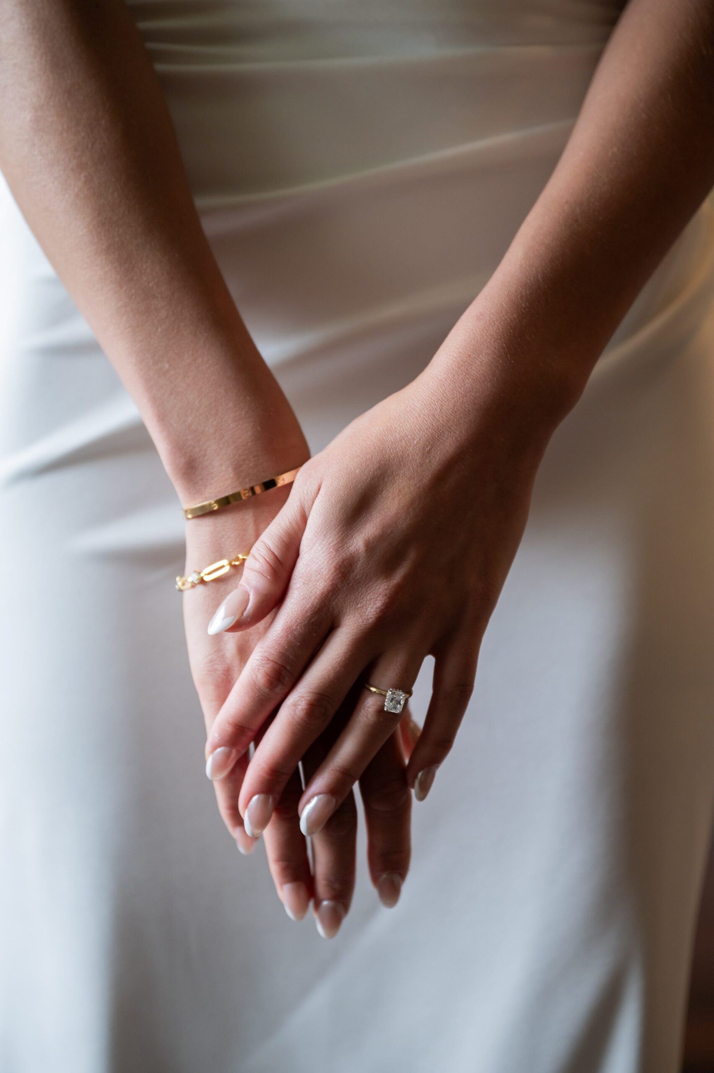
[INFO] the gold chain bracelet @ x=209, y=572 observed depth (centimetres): 47.6
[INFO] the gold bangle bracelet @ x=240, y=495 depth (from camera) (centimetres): 47.7
